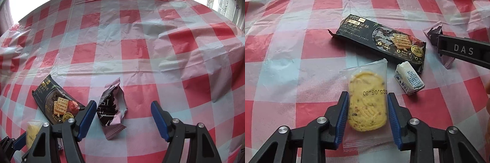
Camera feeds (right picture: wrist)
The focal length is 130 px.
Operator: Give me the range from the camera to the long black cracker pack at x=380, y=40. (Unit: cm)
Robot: About 16.4 centimeters
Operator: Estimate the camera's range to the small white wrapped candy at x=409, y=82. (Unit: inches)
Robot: About 5.0 inches
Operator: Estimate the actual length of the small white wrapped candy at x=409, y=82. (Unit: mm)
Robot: About 35 millimeters
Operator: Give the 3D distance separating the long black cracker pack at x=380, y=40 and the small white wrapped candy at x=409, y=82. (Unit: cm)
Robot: About 6.5 centimeters
